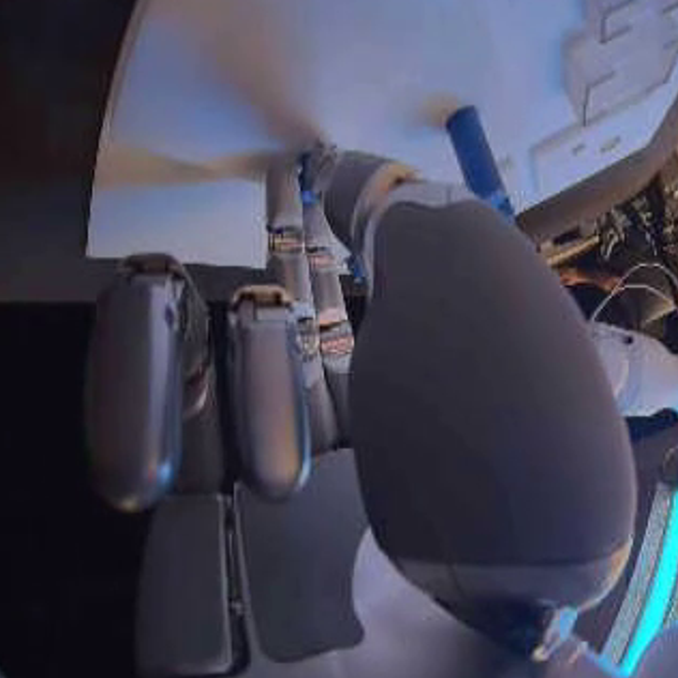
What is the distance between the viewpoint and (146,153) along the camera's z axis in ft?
0.31

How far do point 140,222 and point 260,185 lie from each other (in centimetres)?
7.2

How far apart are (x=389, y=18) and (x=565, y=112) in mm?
147

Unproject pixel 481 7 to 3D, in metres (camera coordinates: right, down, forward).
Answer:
(0.049, -0.094, 0.065)

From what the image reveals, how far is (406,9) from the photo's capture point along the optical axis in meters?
0.07

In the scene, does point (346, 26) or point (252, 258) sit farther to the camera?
point (252, 258)

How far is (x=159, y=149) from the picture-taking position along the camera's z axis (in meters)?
0.10

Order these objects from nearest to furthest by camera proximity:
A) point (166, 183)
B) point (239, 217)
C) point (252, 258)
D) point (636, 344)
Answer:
point (166, 183), point (239, 217), point (252, 258), point (636, 344)

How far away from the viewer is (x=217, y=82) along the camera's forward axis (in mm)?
78

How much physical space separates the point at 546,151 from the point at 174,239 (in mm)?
266

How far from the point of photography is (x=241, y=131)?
102 millimetres

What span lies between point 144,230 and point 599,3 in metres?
0.24

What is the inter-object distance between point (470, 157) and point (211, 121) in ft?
0.36

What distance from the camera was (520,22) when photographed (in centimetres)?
6.9

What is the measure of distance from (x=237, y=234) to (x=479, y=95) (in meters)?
0.16

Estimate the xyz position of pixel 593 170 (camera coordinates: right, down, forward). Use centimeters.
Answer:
(28.2, -14.1, 21.3)

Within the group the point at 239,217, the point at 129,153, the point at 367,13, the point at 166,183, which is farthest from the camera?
the point at 239,217

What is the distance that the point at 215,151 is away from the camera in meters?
0.11

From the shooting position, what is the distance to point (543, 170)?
0.625 feet

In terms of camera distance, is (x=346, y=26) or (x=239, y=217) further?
(x=239, y=217)

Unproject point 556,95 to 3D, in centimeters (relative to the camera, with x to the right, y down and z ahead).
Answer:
(12.6, -11.0, 10.9)

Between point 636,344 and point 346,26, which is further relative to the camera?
point 636,344

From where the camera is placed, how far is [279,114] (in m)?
0.10
